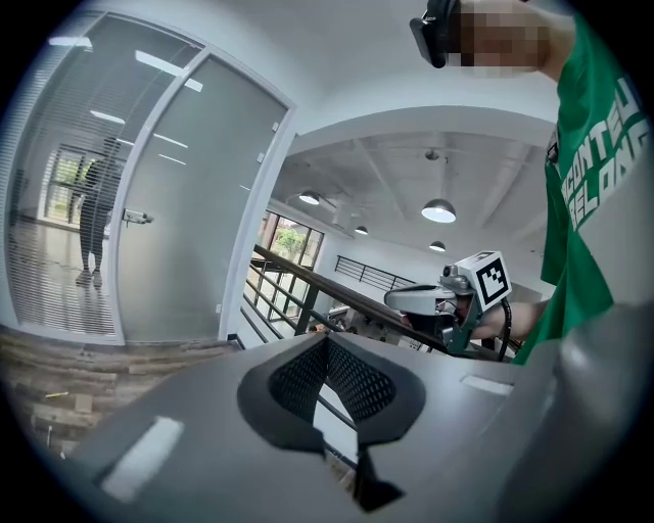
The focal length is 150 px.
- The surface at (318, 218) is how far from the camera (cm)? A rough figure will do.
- It's about 566 cm away.
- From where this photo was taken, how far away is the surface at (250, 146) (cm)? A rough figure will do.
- About 104 cm.
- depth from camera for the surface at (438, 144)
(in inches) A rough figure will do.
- I'd estimate 79 in.
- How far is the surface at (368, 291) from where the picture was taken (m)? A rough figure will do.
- 6.66 m from the camera.
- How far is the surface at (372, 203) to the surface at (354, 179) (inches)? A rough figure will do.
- Around 57 in.
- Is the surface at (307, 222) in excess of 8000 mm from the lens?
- Nope.
